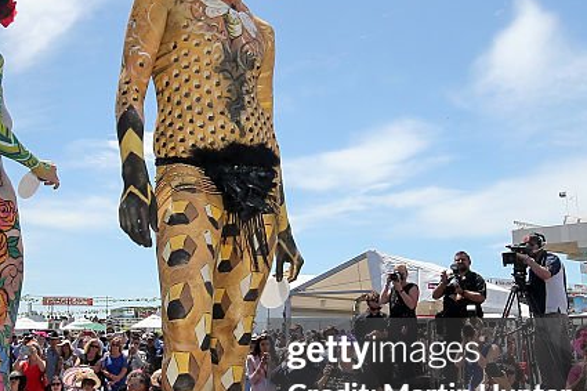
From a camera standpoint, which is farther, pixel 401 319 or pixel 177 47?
pixel 401 319

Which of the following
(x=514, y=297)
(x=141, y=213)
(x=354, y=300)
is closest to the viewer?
(x=141, y=213)

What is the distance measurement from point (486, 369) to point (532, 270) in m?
2.16

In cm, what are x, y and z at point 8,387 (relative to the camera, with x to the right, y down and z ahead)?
(-111, 76, 310)

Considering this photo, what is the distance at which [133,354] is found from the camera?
17.5 meters

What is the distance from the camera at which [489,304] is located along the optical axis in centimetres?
1602

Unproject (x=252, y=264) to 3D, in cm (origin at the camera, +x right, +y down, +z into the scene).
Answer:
(-15, 24, 293)

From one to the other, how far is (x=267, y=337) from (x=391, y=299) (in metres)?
2.98

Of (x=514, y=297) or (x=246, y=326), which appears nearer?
(x=246, y=326)

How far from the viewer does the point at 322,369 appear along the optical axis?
373 inches

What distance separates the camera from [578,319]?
897 cm

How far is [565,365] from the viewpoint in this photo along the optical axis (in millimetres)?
8475

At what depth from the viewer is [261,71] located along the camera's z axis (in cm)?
310

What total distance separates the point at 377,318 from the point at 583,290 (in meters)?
22.3

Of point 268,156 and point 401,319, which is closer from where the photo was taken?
point 268,156

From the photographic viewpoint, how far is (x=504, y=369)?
7295mm

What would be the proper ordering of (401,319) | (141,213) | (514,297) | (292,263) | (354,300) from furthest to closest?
(354,300) > (514,297) > (401,319) > (292,263) > (141,213)

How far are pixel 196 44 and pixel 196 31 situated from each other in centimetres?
5

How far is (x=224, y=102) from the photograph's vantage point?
285 centimetres

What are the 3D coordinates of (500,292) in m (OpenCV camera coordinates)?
(3.61, 1.75, 15.91)

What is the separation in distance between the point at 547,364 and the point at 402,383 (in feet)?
4.49

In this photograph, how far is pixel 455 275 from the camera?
8.62 meters

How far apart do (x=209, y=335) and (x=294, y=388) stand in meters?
6.81
